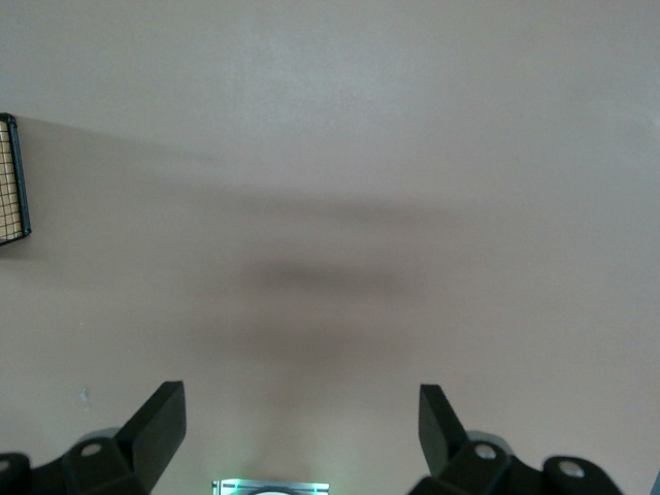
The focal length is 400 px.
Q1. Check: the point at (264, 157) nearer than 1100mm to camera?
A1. yes

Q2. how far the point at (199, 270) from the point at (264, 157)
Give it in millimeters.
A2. 185mm

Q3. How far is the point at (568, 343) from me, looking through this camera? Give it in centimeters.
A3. 61.9cm

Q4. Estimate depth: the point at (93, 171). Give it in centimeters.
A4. 52.2cm

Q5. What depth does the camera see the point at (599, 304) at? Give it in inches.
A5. 23.7in

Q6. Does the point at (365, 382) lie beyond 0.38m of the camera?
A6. yes

